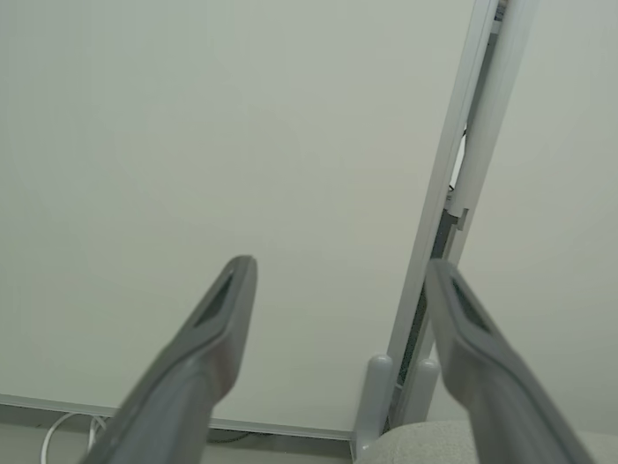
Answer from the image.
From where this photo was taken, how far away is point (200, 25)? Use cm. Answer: 54.3 centimetres
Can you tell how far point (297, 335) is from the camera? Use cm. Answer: 67.6 centimetres
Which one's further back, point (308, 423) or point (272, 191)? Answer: Point (308, 423)
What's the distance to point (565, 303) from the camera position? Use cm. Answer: 64.9 centimetres
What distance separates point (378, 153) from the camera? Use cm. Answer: 58.6 centimetres
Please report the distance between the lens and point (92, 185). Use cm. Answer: 60.7 centimetres
